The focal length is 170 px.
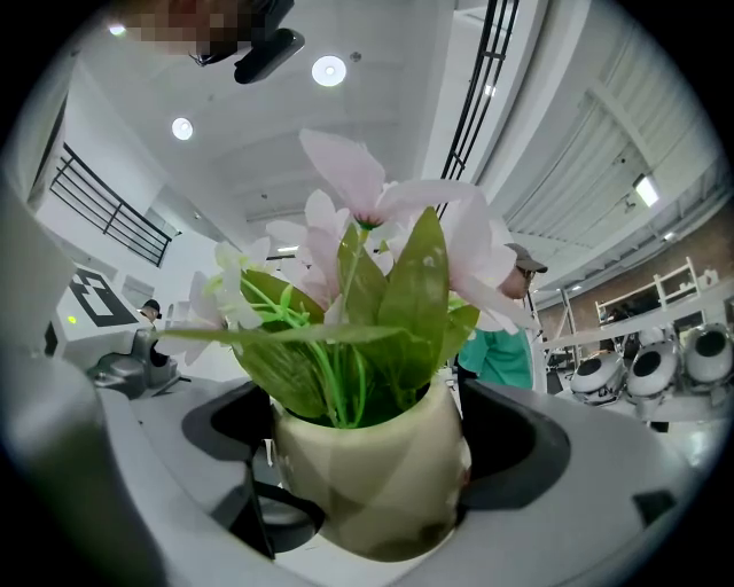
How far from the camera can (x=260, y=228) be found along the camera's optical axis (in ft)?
17.728

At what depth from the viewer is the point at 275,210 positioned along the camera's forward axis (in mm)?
4864

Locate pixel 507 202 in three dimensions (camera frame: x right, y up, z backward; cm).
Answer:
(124.4, 80.2, -118.7)

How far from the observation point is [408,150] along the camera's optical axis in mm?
3067

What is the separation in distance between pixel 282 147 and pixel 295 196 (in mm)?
1569

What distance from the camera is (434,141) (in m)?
2.424

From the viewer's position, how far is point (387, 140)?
2.868 metres

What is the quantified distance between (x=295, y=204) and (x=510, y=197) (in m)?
5.404

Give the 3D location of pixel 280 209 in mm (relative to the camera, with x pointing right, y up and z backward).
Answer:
(-2761, 2651, -4863)

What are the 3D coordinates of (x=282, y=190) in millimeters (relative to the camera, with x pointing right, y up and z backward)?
(-2406, 2896, -4232)

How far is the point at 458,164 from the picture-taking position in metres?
1.820

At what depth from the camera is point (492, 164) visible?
105.7 cm

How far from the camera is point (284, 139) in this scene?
2866mm

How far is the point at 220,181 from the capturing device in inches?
132.52

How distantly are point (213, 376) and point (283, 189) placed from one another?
474.4 cm

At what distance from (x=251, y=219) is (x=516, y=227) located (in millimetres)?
6916
